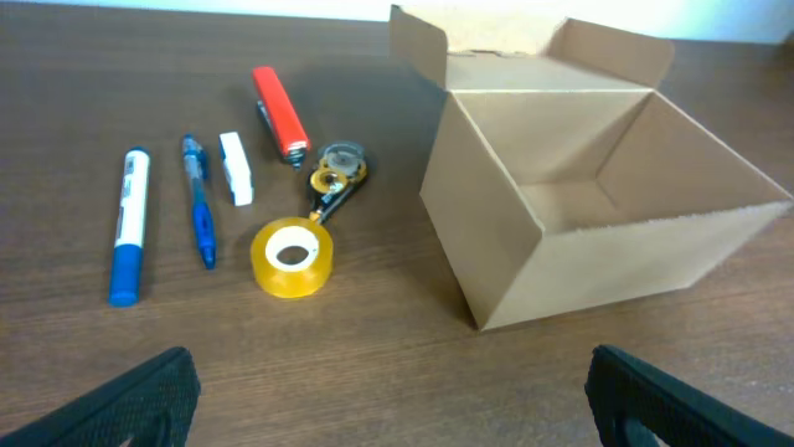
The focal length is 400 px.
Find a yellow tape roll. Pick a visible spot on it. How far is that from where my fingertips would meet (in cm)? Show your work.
Where the fingertips would meet: at (393, 367), depth ≈ 9.5 cm
Yellow tape roll: at (290, 279), depth ≈ 25.7 cm
Forward = object depth - fingertip depth = 25.7 - 9.5 = 16.2 cm
Right of the fingertips ≈ -6.7 cm
Down from the fingertips ≈ 0.2 cm
Distance = √(forward² + right² + down²) = √(16.2² + (-6.7)² + 0.2²) = 17.5 cm
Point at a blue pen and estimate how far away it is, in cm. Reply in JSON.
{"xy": [194, 154], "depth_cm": 32.5}
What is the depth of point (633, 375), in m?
0.079
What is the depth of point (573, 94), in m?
0.310
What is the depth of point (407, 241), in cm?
31.5
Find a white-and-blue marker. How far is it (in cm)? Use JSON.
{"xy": [130, 225], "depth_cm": 26.6}
